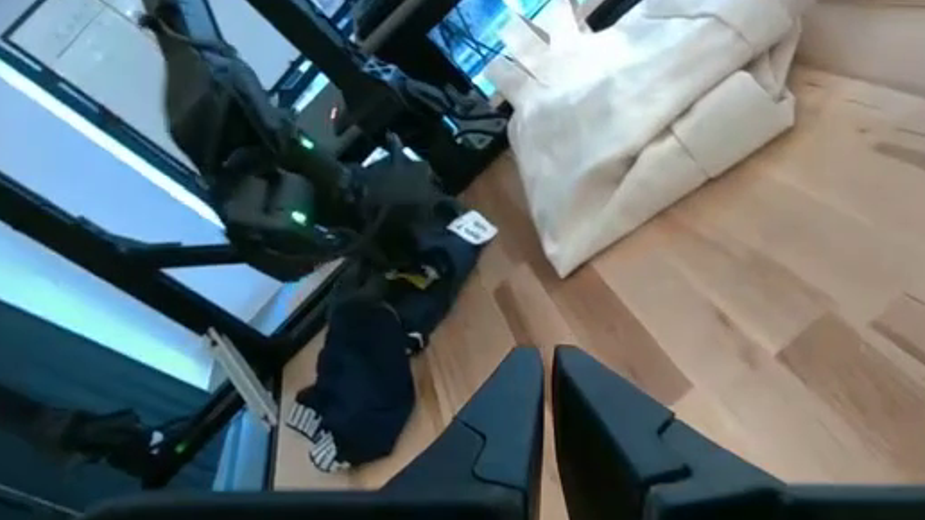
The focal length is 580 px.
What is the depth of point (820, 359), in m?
0.301
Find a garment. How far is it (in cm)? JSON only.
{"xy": [651, 99], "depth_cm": 44.5}
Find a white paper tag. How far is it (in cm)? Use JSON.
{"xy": [472, 225], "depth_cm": 62.4}
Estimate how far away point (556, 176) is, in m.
0.506
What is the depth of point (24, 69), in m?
2.531
